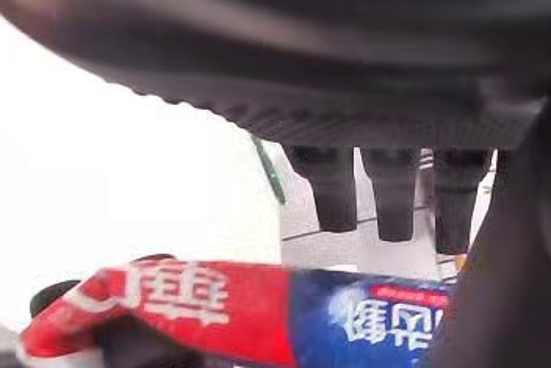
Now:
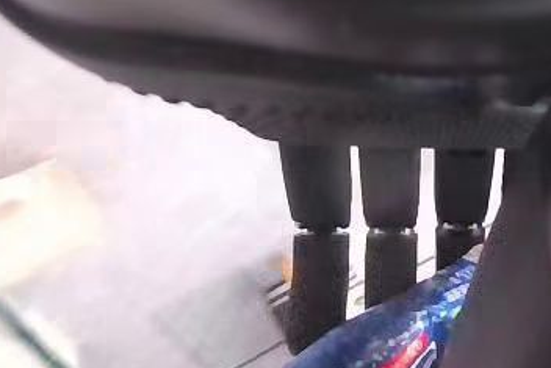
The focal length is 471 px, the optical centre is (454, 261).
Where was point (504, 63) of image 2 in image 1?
on the gripper
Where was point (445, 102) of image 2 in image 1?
on the gripper
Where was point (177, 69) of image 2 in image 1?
on the gripper
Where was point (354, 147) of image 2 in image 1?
on the gripper
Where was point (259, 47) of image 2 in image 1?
on the gripper
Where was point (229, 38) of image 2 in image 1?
on the gripper
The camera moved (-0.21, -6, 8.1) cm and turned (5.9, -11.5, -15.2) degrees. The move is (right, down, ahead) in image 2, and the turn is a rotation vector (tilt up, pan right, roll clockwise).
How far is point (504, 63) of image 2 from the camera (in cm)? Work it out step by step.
In image 1: it moves with the camera, so can't triangulate
Depth ≈ 5.0 cm
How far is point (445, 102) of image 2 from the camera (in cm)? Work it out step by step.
In image 1: it moves with the camera, so can't triangulate
Depth ≈ 6.1 cm
